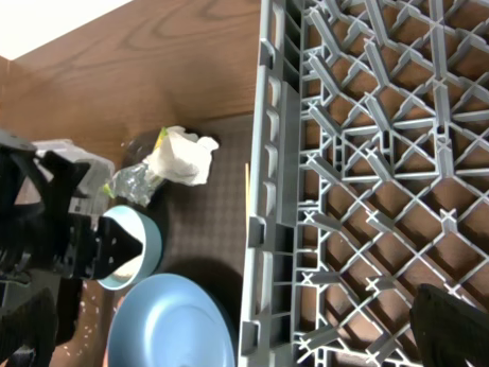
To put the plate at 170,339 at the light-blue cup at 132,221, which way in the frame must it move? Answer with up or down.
Up.

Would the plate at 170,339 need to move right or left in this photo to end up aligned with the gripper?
Right.

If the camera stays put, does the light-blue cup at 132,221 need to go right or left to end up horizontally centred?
Right.

